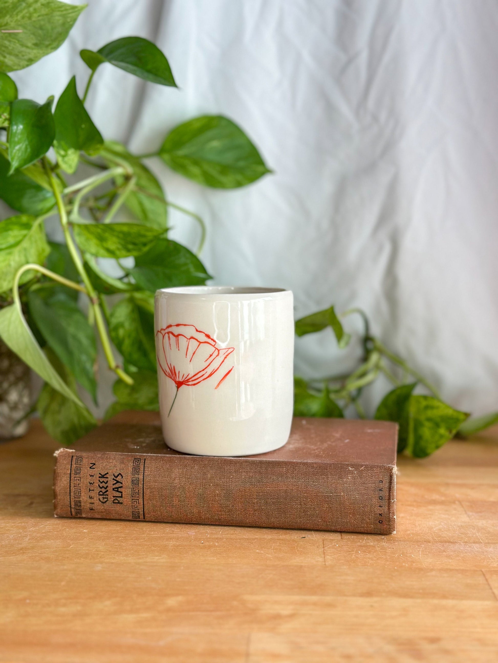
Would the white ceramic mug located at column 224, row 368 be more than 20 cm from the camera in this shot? yes
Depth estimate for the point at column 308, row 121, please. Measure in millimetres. 735 mm
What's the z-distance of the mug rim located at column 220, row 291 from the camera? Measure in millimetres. 601 mm
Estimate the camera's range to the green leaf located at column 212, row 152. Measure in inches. 28.5 in
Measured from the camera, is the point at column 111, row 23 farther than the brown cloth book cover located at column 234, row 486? yes
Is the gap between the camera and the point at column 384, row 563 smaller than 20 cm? no
